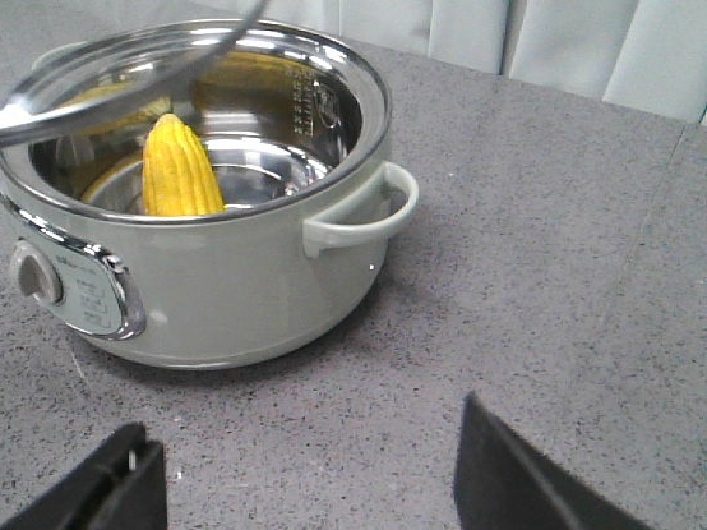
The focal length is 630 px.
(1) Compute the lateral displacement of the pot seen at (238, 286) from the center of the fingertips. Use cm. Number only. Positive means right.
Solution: -3.5
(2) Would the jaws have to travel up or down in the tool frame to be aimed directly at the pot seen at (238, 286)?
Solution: down
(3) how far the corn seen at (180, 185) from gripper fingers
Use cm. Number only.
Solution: 30.5
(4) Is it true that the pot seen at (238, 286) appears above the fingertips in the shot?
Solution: yes
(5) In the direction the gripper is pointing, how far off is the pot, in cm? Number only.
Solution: 21.6
